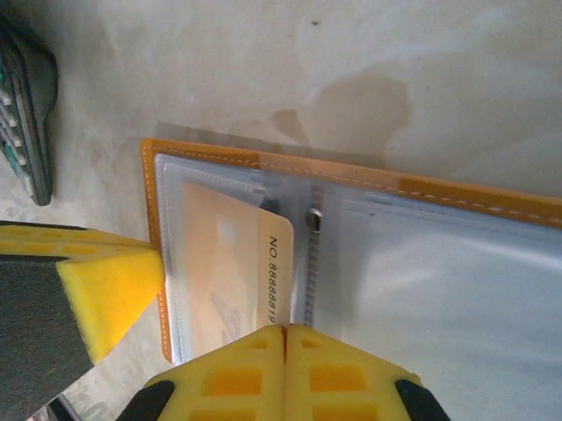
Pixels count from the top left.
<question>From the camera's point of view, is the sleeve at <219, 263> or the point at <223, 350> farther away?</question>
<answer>sleeve at <219, 263></answer>
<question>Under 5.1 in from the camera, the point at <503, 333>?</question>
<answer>yes</answer>
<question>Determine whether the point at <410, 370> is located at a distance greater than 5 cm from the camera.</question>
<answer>yes</answer>
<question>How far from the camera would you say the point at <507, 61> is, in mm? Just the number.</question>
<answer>61</answer>
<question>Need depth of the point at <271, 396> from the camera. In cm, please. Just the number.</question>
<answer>5.9</answer>
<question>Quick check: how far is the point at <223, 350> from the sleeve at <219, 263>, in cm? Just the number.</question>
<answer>4.7</answer>
